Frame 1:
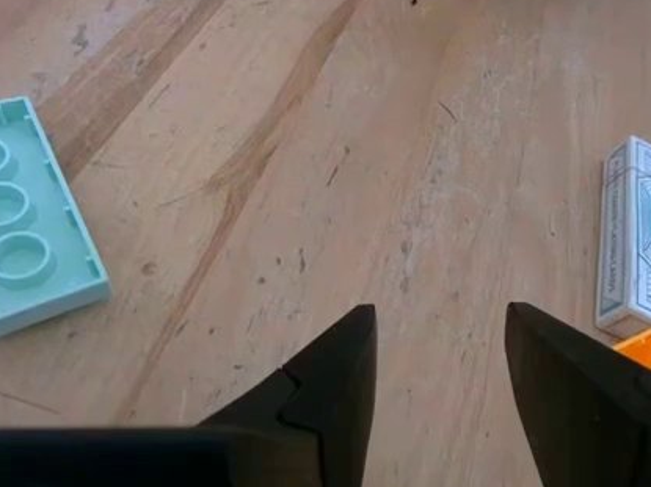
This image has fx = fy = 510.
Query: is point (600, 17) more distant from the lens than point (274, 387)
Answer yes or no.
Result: Yes.
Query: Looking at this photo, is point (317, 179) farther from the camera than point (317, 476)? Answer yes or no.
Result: Yes.
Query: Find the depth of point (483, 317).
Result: Depth: 0.169 m.
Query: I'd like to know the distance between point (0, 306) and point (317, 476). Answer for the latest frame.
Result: The distance is about 0.102 m.
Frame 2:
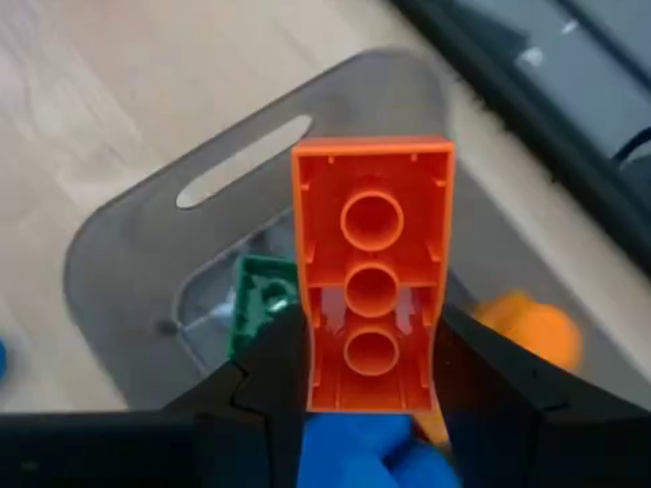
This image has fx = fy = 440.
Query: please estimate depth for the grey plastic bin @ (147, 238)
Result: It's roughly 0.149 m from the lens.
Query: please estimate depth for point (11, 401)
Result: Estimated at 0.184 m.
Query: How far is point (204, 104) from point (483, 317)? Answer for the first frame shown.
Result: I'd say 0.123 m.
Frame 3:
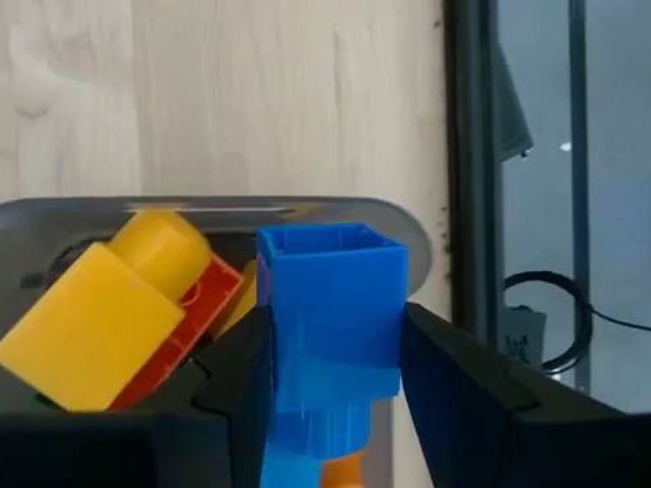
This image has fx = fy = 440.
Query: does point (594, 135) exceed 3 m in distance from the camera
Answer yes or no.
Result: No.
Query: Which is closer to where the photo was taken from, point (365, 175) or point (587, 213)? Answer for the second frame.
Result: point (365, 175)
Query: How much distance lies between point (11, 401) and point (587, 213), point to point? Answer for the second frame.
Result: About 0.283 m.
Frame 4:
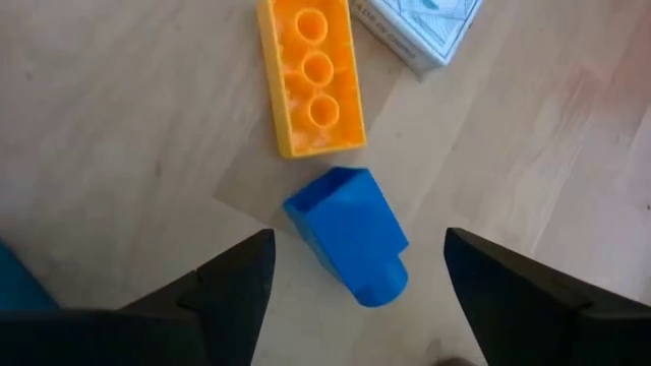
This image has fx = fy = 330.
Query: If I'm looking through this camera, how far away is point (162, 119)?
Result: About 0.127 m from the camera.
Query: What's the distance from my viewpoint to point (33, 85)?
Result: It's about 0.112 m away.
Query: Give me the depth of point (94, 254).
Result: 0.121 m, roughly.
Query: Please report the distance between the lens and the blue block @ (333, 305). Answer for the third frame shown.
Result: I'd say 0.095 m.
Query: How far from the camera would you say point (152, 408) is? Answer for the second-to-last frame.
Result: It's 0.057 m away.
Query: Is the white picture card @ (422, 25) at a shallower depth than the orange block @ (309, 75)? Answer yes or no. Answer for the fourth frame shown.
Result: No.
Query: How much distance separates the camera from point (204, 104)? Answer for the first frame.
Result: Looks like 0.185 m.
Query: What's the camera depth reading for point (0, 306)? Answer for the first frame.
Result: 0.128 m.
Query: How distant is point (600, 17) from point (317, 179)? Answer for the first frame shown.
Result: They're about 0.232 m apart.
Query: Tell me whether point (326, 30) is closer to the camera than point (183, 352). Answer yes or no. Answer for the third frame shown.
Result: No.
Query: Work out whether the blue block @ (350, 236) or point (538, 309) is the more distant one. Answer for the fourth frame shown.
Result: I think the blue block @ (350, 236).
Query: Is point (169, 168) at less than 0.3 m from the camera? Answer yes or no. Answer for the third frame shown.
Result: Yes.
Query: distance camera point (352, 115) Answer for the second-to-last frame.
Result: Somewhere near 0.223 m.
